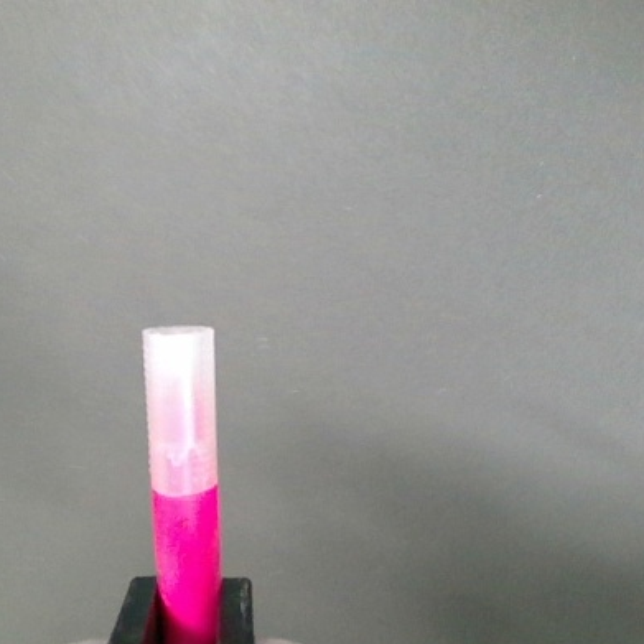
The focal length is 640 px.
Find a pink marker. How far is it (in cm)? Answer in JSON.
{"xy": [178, 353], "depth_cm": 12.9}
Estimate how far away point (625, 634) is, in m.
0.36
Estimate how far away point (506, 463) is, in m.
0.35
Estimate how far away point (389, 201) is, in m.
0.33
